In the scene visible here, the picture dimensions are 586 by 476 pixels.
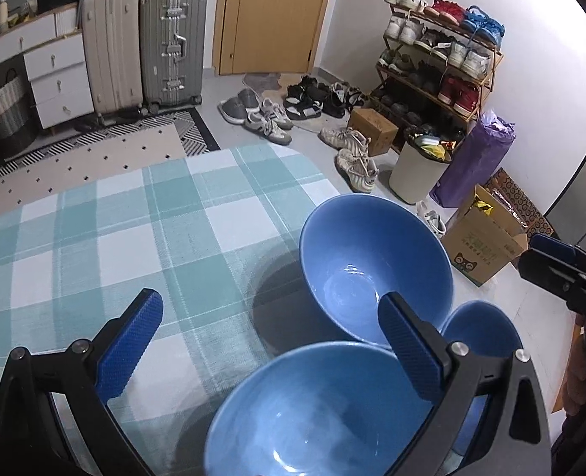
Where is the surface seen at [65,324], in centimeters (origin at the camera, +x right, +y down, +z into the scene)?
(-28.1, 12.0, 21.9)

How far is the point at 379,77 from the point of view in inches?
71.07

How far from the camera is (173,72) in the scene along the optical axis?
1257 millimetres

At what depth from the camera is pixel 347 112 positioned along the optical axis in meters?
1.939

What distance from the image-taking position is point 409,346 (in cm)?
8.8

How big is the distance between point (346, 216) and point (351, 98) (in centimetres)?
198.2

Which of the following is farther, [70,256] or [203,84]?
[203,84]

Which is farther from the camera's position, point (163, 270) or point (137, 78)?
point (137, 78)

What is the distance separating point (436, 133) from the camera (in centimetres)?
140.2

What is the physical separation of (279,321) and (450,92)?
165.9 centimetres

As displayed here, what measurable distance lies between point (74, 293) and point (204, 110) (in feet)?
5.517

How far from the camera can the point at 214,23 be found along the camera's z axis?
153.6cm

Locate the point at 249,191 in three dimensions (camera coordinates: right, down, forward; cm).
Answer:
(-7.2, -7.9, 42.6)

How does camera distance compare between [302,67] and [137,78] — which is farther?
[302,67]

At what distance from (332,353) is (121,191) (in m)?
0.397

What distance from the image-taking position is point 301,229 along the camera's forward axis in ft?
1.311

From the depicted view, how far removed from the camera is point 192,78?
136.9 centimetres
